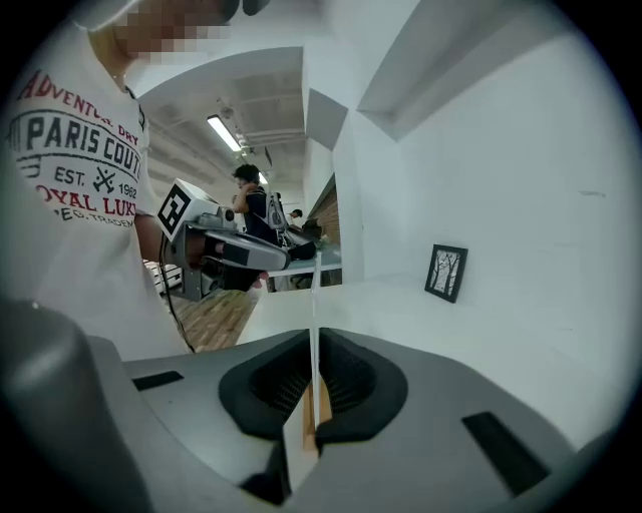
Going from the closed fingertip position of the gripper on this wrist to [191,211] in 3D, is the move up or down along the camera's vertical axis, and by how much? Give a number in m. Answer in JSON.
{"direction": "up", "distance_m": 0.103}

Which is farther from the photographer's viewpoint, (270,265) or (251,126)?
(251,126)

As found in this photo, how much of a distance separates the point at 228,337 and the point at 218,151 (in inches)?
149.20

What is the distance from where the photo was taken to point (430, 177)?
0.395 metres

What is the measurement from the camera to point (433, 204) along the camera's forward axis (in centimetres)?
40.9

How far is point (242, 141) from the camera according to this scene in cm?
235.8

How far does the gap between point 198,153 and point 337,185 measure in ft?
12.516

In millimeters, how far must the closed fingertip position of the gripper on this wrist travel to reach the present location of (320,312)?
325

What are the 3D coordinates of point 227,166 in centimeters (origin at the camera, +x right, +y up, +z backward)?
(-246.0, 236.0, -338.0)

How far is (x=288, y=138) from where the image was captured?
2454mm

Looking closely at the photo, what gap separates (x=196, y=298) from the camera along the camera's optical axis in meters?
0.167

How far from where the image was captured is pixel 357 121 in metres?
0.486

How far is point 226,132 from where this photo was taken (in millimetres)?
1996

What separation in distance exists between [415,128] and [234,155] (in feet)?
13.124

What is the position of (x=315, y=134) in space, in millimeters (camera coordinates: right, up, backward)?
(-21, 726, -779)

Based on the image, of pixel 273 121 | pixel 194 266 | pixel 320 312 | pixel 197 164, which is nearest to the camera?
pixel 194 266

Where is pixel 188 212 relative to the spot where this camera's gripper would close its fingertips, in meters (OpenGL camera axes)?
(-0.144, 0.101, -0.034)

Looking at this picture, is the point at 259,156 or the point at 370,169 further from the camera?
the point at 259,156

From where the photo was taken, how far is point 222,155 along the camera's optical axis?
2904 millimetres

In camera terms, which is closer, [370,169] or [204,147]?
[370,169]

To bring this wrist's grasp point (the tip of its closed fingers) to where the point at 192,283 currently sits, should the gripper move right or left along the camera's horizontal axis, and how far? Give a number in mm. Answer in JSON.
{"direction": "left", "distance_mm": 162}

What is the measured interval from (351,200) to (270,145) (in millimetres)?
3502

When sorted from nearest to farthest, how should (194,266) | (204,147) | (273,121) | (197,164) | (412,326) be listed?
1. (194,266)
2. (412,326)
3. (273,121)
4. (204,147)
5. (197,164)

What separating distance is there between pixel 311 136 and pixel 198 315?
8.774 feet

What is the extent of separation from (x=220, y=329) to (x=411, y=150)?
2327 millimetres

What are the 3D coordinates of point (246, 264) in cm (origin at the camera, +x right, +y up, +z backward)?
(-8.4, -1.1, -16.5)

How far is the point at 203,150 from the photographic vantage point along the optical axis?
250.5cm
